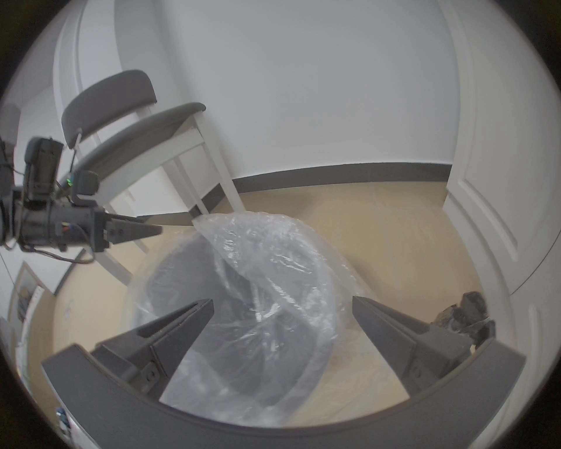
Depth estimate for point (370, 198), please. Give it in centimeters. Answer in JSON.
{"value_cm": 54.3}
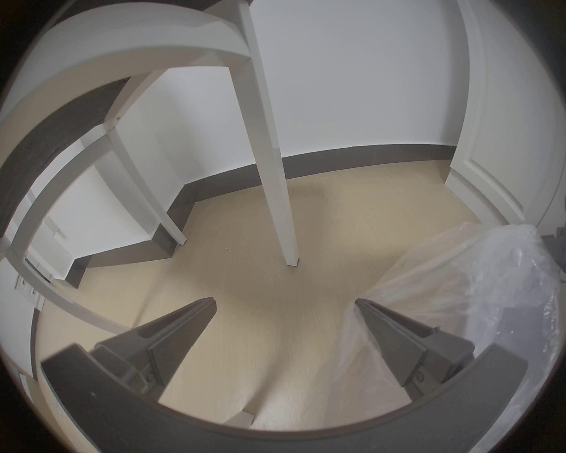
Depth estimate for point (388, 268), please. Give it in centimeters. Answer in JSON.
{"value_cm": 29.3}
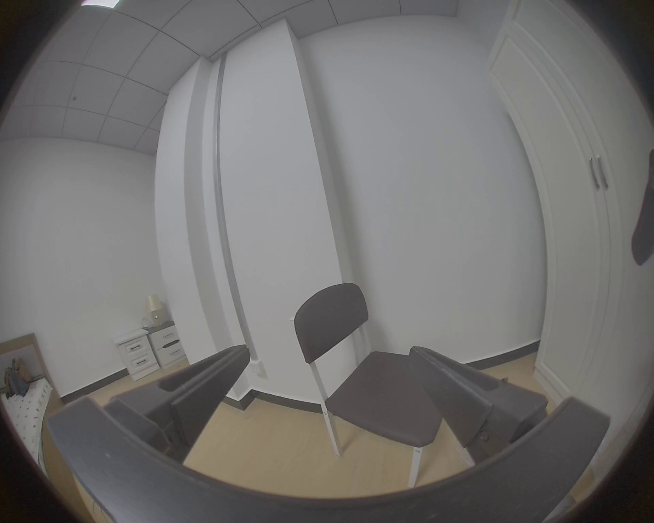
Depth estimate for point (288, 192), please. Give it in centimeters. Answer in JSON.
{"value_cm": 75.8}
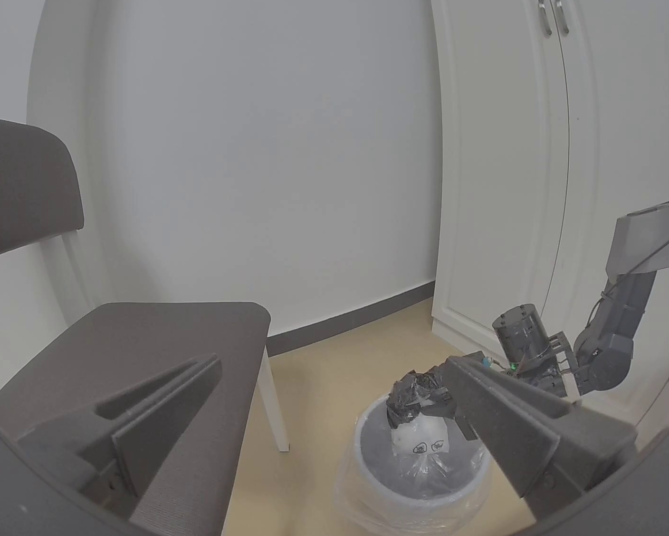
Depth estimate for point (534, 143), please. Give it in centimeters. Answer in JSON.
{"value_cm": 45.3}
